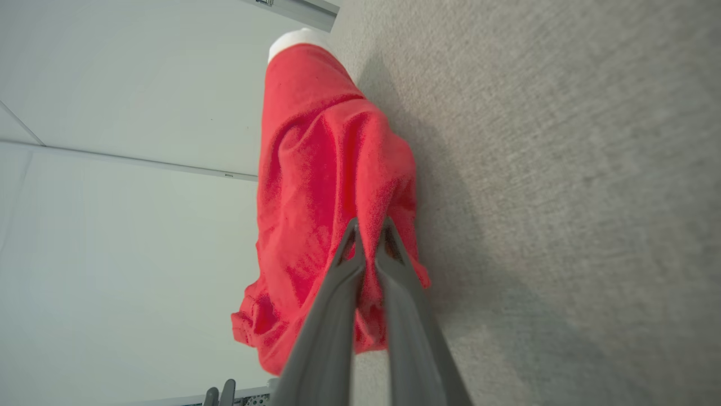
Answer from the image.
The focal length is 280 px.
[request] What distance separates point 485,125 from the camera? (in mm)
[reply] 102 millimeters
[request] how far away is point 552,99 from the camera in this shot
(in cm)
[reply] 8.1 centimeters
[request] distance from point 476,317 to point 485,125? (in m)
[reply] 0.073 meters
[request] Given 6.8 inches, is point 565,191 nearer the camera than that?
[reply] Yes
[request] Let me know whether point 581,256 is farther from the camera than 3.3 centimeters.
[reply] Yes
